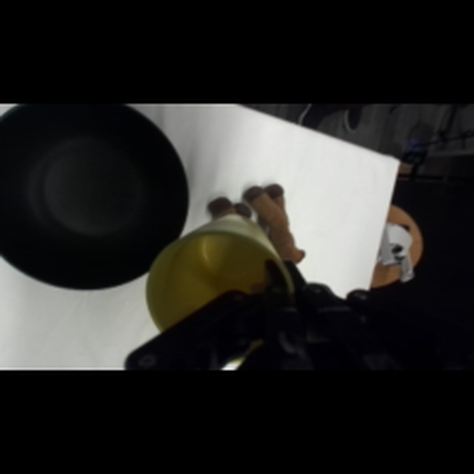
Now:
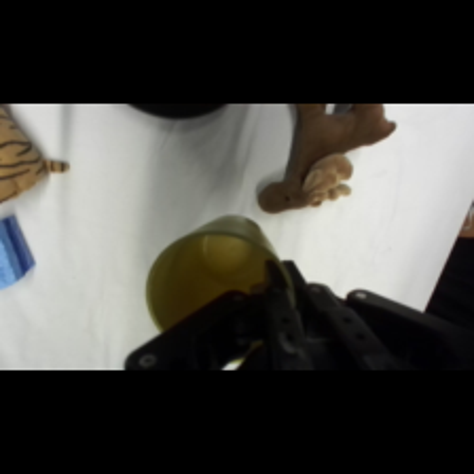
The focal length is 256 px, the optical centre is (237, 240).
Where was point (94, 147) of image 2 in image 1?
[11, 307]
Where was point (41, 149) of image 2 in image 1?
out of view
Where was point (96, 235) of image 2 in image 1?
out of view
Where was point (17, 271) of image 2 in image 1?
out of view
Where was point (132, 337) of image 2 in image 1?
out of view
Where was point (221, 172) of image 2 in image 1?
hidden
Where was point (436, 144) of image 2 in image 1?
[343, 243]
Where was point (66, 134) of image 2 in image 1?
out of view
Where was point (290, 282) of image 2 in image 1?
on the gripper
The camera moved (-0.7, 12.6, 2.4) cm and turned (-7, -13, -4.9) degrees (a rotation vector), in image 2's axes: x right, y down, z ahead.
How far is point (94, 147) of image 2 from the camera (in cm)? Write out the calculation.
Same point in image 1: (11, 307)
Lens distortion: small
Without the rotation = (11, 307) rotated by (7, 13, 4.9) degrees = (98, 253)
Disparity in y = 253 - 147 = 106 px
Pixels from centre = 253 - 240 = 13 px
Depth = (focal length · move down - pixels from centre · move ahead) / disparity = (256 · 12.6 - 13 · 2.4) / 106 = (3225.6 - 31.2) / 106 = 3194.4 / 106 = 30.1 cm
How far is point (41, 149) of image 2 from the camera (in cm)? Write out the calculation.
Same point in image 1: out of view, so can't triangulate
Depth by eye ≈ 28.6 cm
